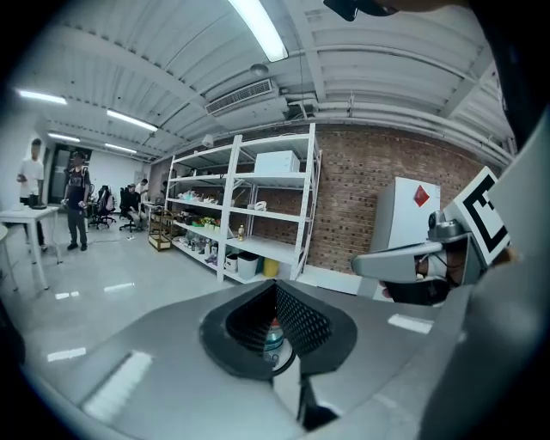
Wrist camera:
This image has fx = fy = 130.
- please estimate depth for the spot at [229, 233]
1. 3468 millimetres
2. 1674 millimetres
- 2
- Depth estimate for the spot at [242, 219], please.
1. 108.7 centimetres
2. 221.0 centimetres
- 2
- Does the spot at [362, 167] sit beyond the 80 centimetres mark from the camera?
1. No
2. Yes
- 2
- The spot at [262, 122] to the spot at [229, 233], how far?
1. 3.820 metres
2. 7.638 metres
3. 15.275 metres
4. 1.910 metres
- 4
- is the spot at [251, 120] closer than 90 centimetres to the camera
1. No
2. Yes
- 1
